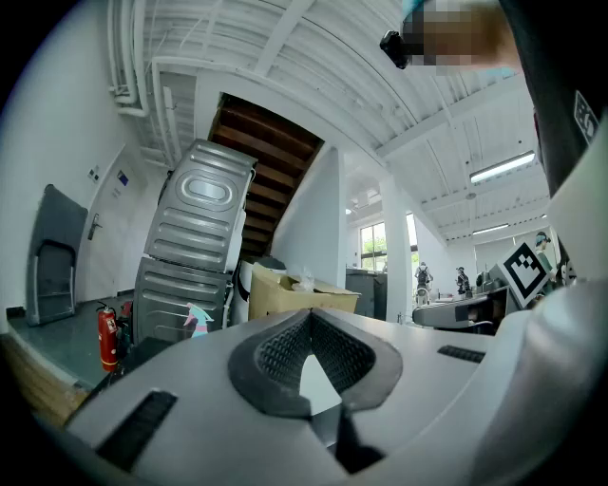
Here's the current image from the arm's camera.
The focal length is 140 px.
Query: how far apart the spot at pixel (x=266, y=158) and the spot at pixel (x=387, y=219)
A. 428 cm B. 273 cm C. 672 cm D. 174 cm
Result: D. 174 cm
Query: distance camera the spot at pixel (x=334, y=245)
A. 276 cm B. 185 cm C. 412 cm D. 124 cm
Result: D. 124 cm
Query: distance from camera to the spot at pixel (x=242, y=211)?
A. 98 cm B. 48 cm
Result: A. 98 cm
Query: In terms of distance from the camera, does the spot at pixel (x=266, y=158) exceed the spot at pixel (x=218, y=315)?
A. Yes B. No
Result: A. Yes
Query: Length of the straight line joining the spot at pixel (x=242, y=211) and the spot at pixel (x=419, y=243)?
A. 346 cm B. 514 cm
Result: B. 514 cm
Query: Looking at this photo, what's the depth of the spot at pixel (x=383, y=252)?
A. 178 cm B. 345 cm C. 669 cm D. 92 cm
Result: B. 345 cm
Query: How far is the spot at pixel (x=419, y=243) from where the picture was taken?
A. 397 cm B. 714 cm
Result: A. 397 cm
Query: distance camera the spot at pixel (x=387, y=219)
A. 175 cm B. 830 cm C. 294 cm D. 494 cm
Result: A. 175 cm
